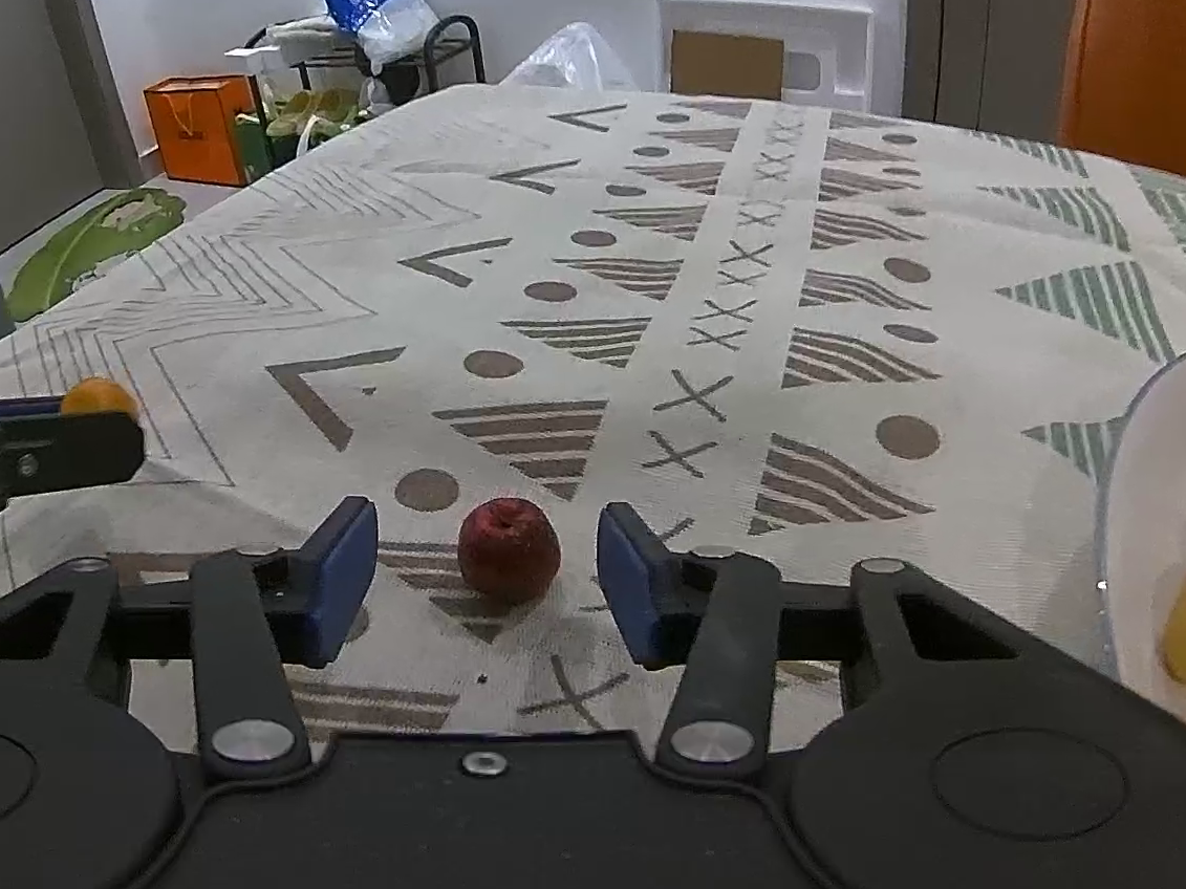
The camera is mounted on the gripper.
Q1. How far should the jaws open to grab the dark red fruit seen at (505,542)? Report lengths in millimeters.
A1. roughly 23 millimeters

